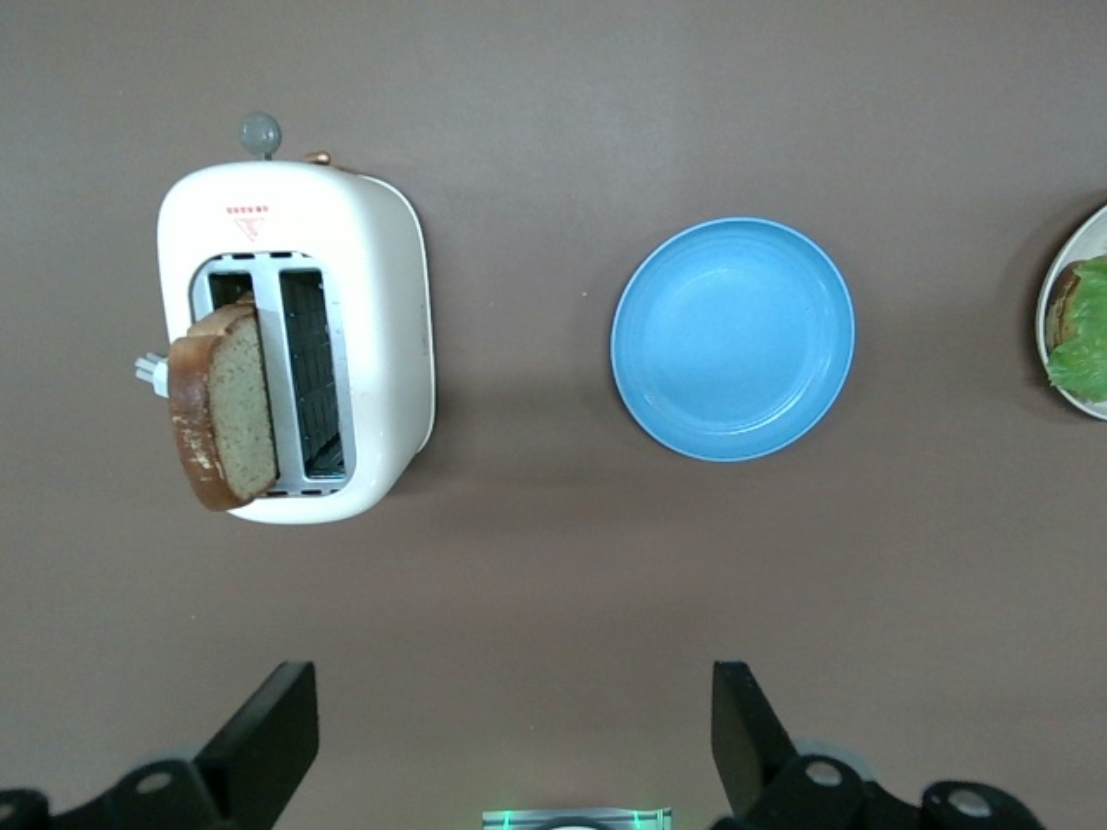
> Point to a white toaster. Don't guess: give 'missing' if it isn't shown.
(372, 312)
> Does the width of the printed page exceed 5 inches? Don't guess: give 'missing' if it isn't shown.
missing
> In the real world, how wide is the blue plate? A rough figure will do. Don't use digits. Don't guess: give 'missing' if it isn't shown.
Eight inches.
